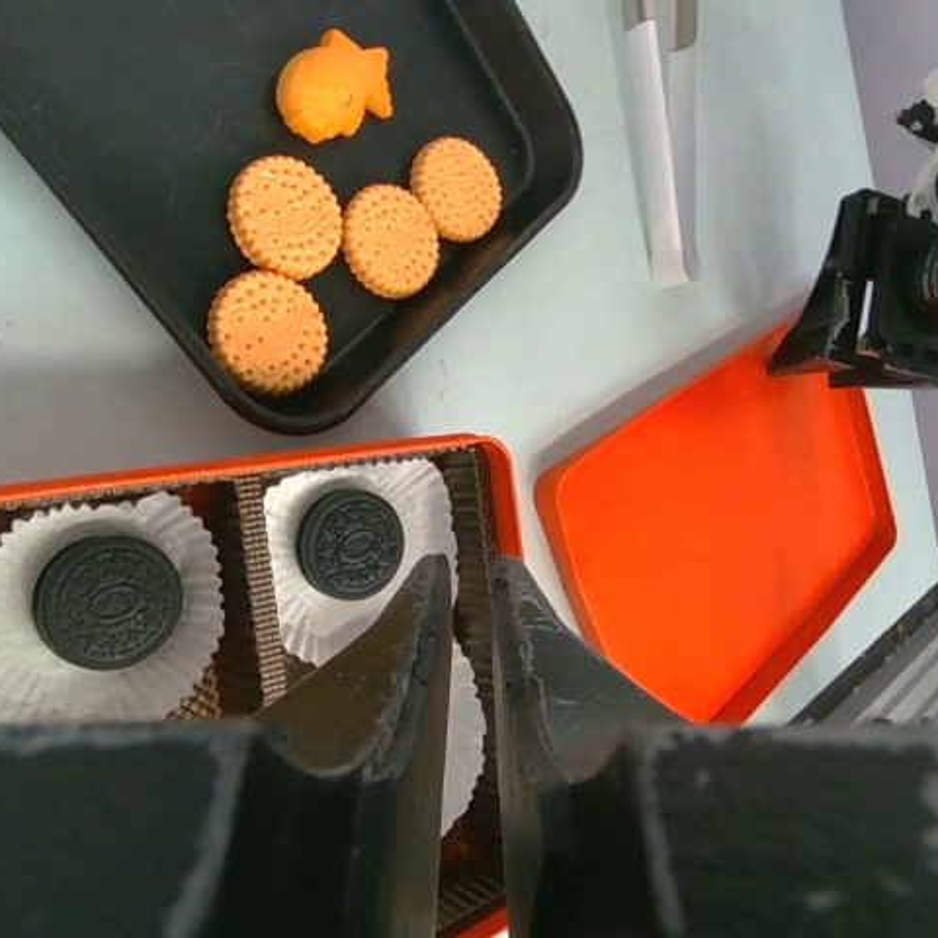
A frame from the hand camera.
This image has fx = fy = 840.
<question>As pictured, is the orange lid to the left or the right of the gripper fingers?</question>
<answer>right</answer>
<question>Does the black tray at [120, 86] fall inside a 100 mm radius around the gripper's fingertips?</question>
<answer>no</answer>
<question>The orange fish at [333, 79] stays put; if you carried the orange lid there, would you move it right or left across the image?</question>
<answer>left</answer>
